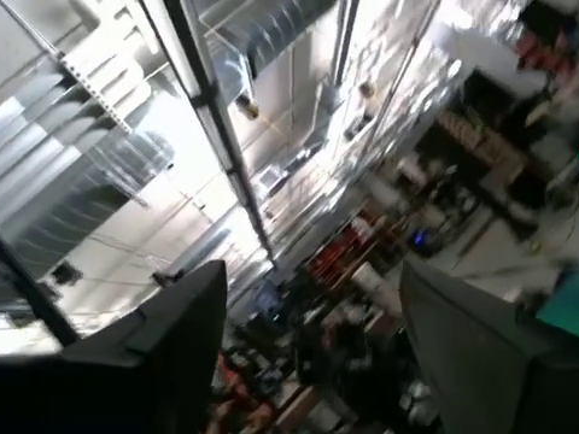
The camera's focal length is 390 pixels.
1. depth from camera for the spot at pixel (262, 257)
about 484.7 centimeters
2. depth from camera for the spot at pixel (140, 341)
about 6.3 centimeters
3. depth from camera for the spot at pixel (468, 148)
about 429.0 centimeters
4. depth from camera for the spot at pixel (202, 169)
about 340.6 centimeters
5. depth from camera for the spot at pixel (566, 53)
about 322.0 centimeters
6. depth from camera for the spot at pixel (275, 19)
about 249.0 centimeters
